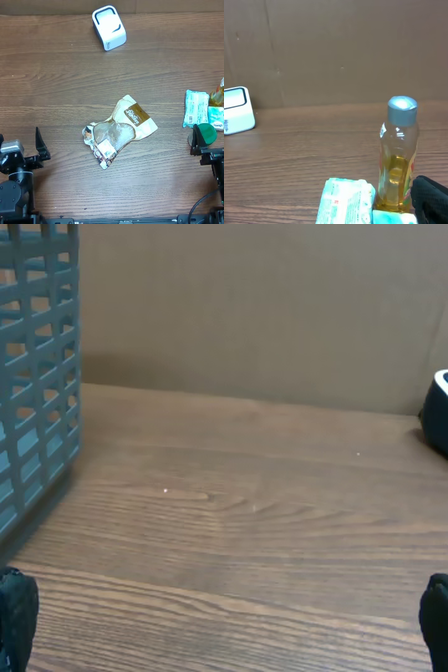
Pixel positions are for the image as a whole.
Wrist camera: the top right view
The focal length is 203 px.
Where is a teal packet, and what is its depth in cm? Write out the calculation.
Pixel: (348, 199)
Edges: (320, 200), (372, 204)
Apparent size = sqrt((372 - 320)^2 + (204 - 200)^2) = 52 px
True size ≈ 6.9 cm
Distance from the camera = focal length * true size / apparent size = 203 * 6.9 / 52 = 26.9 cm
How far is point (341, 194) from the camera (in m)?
0.279
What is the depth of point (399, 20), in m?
0.519
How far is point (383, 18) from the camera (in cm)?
52.0
